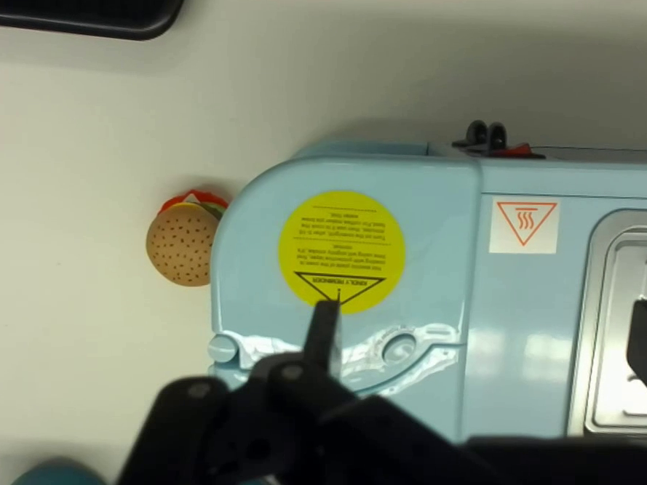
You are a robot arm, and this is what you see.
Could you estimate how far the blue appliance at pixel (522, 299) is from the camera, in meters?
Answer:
around 0.276 m
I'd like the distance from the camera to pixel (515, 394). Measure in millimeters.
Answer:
around 290 mm
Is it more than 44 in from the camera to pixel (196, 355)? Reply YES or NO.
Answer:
NO
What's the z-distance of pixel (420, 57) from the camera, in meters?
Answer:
around 0.440 m
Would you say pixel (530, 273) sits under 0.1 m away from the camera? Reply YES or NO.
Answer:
NO
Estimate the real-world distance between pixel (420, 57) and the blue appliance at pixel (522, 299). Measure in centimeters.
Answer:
around 24.8 cm
